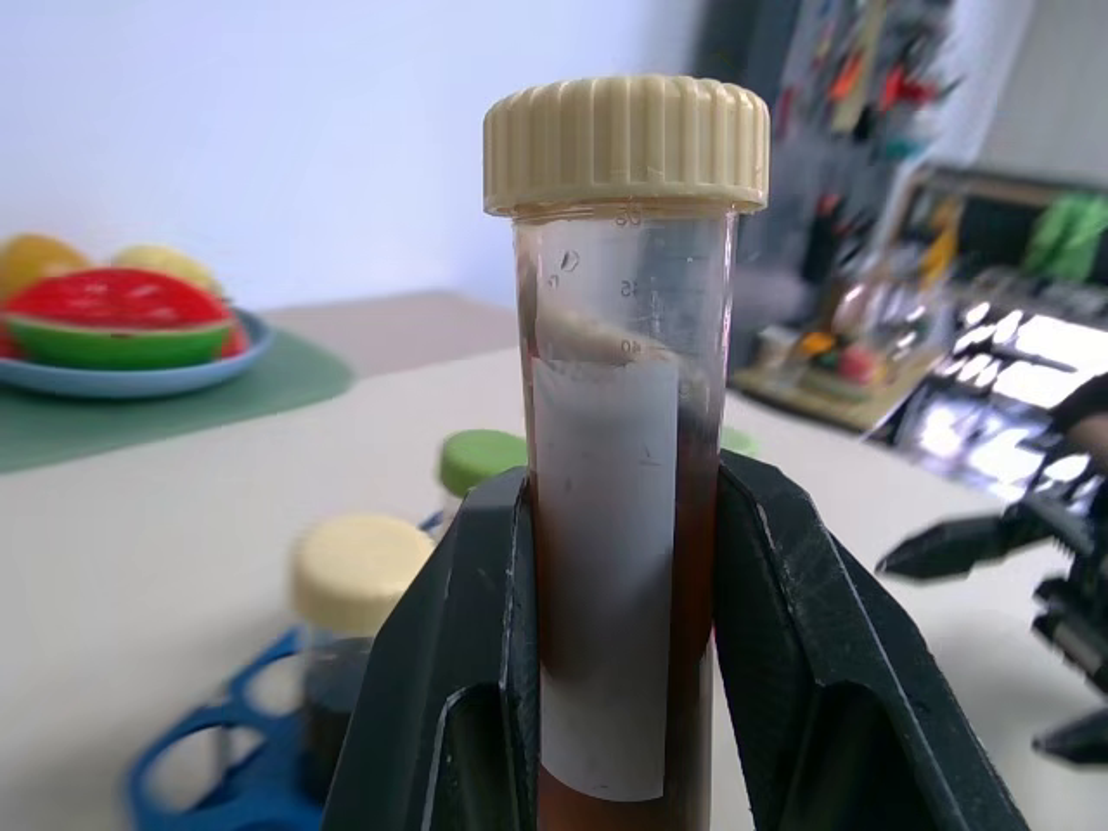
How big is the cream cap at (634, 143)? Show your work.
Real span ≈ 3.2 cm
Endpoints: (485, 145), (769, 143)
Apparent span = √((769 − 485)² + (145 − 143)²) = 284 px
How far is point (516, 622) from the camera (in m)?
0.067
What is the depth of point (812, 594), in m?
0.065
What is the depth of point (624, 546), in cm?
7.9
